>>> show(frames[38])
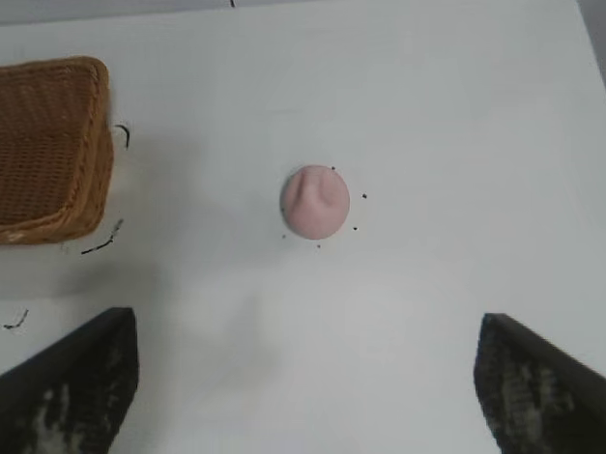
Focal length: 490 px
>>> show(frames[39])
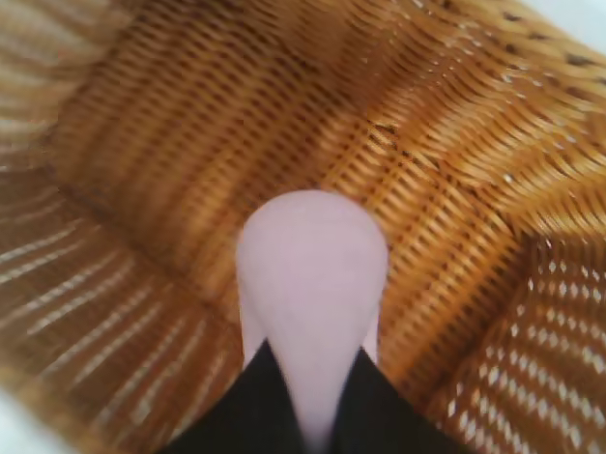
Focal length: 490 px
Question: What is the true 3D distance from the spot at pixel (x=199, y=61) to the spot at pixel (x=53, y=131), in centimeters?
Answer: 6.6 cm.

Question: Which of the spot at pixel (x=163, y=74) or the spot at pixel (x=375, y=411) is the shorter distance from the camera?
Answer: The spot at pixel (x=375, y=411).

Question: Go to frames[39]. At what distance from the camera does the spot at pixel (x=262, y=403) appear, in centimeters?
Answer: 7.9 cm.

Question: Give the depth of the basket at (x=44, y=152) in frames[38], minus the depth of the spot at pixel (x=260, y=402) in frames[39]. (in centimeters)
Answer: 43.4 cm.

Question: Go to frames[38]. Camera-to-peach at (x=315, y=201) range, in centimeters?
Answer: 41.9 cm.

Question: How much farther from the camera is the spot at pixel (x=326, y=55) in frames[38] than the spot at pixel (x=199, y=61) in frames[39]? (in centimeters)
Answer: 34.3 cm.

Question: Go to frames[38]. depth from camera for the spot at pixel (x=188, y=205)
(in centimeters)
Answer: 47.9 cm.

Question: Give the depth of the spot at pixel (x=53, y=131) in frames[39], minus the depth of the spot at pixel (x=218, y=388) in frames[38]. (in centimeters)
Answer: -19.9 cm.

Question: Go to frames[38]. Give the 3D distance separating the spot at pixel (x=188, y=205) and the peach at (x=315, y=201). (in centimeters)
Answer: 13.5 cm.

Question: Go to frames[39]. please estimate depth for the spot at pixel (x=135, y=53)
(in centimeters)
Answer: 20.2 cm.

